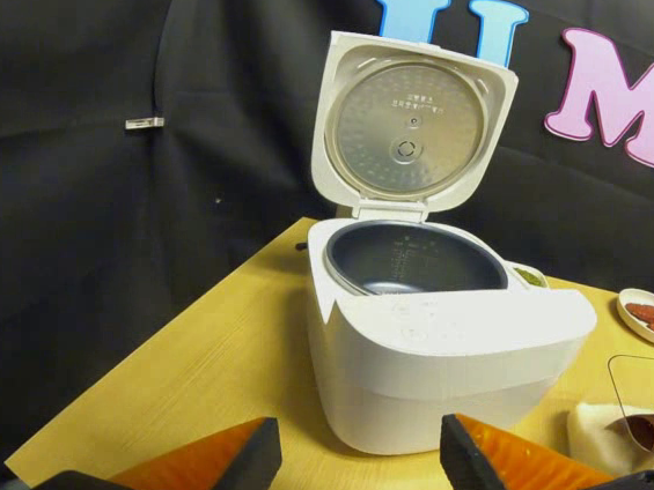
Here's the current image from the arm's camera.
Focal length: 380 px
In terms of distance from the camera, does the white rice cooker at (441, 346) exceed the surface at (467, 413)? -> nope
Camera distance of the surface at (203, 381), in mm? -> 366 mm
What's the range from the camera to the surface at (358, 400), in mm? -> 254 mm
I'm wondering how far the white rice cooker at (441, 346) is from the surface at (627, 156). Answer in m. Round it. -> 0.78 m
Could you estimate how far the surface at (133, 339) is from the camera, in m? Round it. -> 0.93 m
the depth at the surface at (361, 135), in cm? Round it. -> 43 cm
